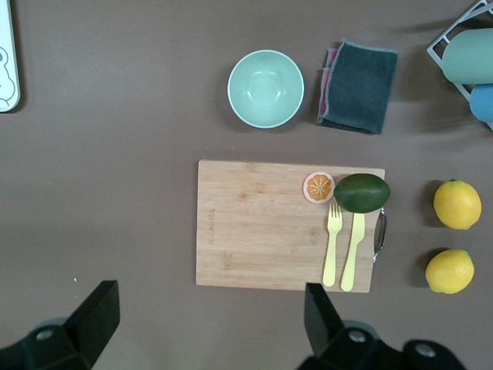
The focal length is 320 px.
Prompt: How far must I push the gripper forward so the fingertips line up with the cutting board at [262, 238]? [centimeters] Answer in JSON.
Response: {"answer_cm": 40.6}

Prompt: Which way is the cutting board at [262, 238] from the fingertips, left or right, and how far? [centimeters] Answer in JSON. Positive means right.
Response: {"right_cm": 6.3}

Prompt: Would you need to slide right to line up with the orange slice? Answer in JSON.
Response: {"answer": true}

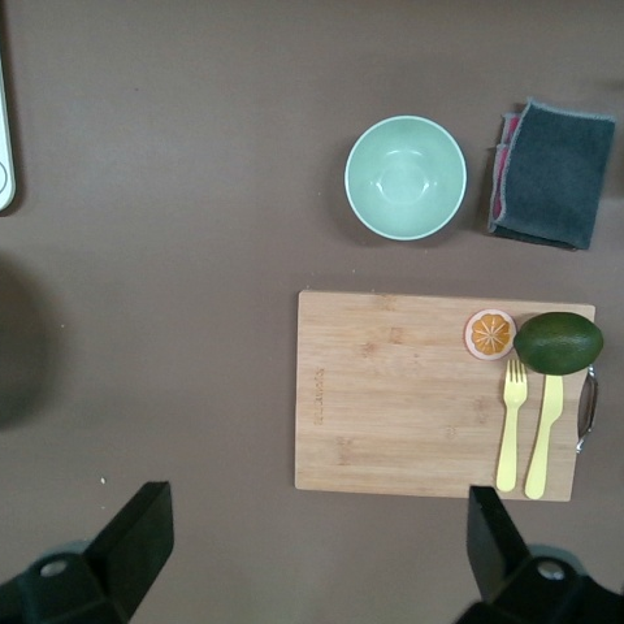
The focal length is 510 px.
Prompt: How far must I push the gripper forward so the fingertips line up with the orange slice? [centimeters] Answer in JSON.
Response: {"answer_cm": 39.3}

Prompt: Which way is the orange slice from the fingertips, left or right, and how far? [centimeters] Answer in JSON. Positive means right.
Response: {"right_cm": 16.0}

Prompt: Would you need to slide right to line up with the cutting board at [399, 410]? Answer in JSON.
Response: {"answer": true}

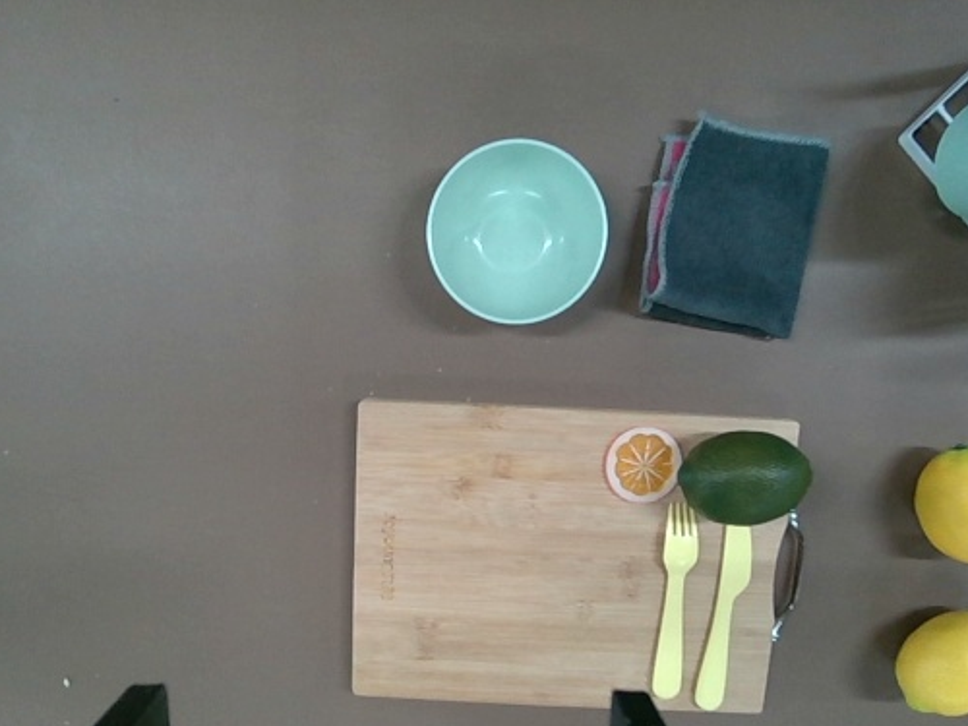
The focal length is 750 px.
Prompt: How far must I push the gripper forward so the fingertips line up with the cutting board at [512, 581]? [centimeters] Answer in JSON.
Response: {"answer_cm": 40.5}

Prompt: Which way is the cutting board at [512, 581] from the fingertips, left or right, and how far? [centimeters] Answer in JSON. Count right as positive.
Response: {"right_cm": 6.5}

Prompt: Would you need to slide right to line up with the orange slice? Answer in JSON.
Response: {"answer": true}

